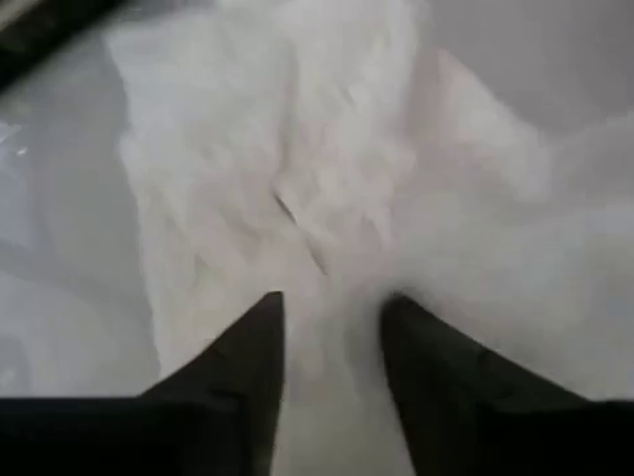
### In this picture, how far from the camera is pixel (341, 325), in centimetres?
10.7 centimetres

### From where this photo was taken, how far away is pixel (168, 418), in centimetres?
3.4 centimetres

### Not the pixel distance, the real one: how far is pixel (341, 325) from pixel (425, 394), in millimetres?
32 millimetres

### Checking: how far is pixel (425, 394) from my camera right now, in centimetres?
7.9 centimetres

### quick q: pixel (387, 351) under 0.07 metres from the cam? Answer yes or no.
no

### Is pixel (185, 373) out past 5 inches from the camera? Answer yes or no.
no

